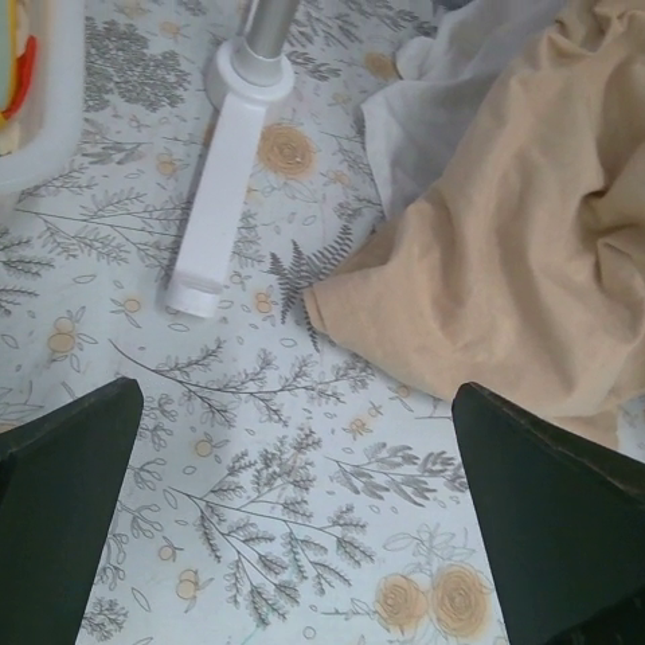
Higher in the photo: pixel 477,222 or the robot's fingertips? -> pixel 477,222
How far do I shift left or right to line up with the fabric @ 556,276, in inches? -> 6.4 in to the right
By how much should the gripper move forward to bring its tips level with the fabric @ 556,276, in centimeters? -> 15.4 cm
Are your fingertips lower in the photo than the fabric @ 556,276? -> yes
